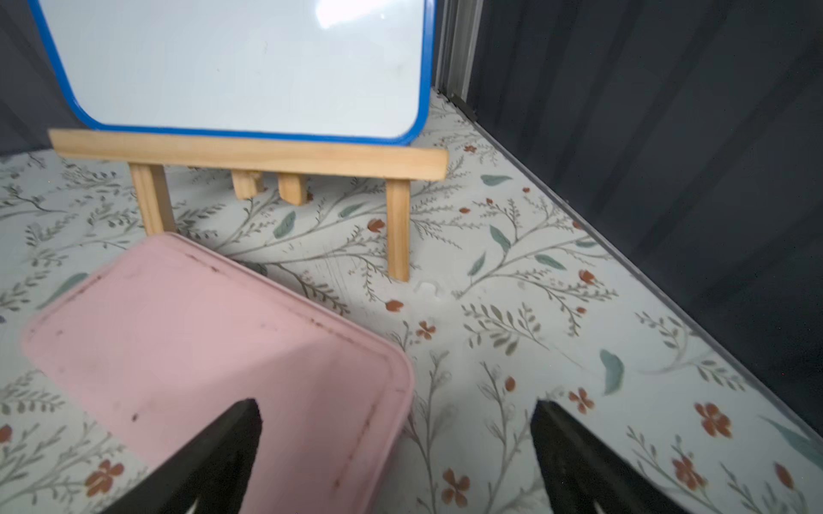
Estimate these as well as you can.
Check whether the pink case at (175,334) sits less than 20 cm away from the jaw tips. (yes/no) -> yes
